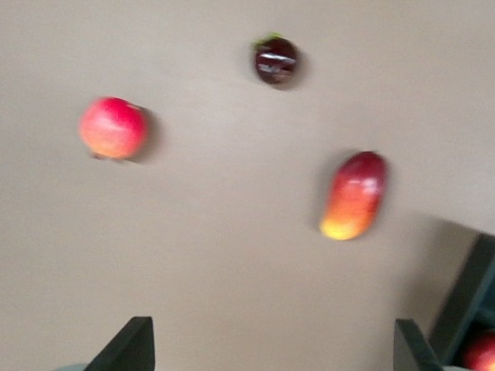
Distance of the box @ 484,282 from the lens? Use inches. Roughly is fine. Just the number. 18
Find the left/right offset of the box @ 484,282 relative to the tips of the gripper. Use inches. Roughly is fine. right by 8
